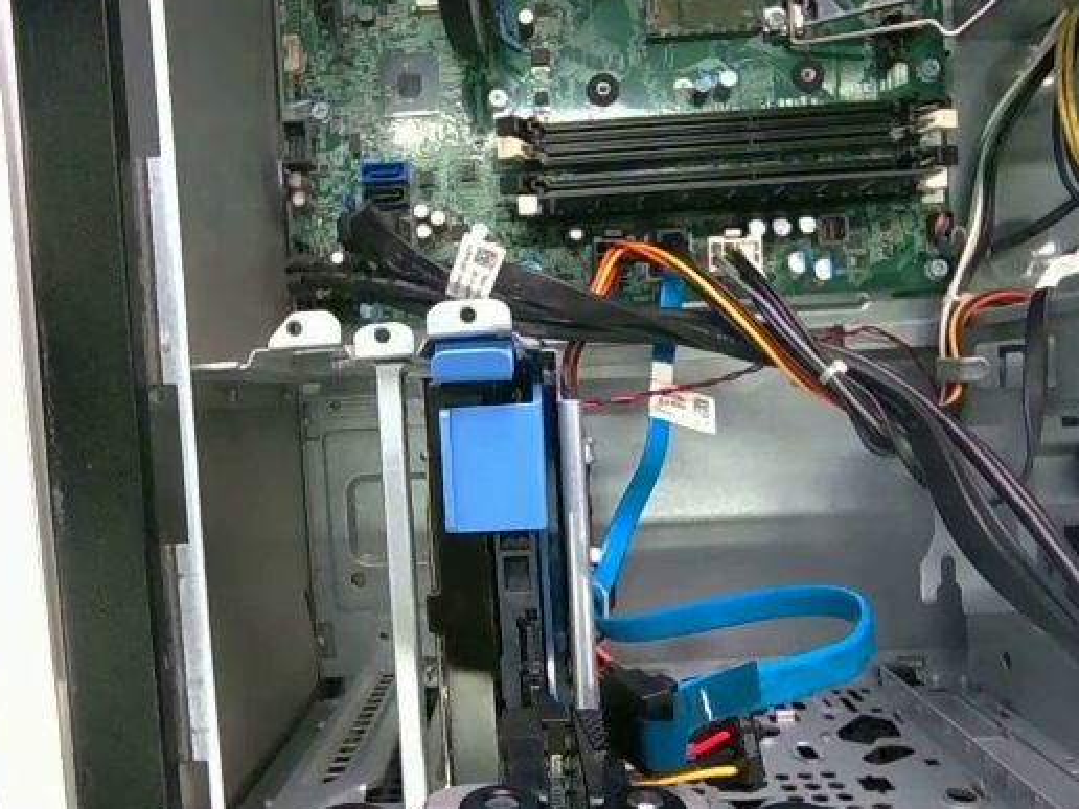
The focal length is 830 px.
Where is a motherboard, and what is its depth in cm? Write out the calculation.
Pixel: (548, 84)
Edge pixels: (283, 105), (944, 105)
Size in the image = 944 - 283 = 661 px
Real size ≈ 23.9 cm
Distance from the camera = focal length * real size / size in the image = 830 * 23.9 / 661 = 30.0 cm
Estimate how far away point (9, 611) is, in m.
0.34
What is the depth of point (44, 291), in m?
0.16
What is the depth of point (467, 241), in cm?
23.6
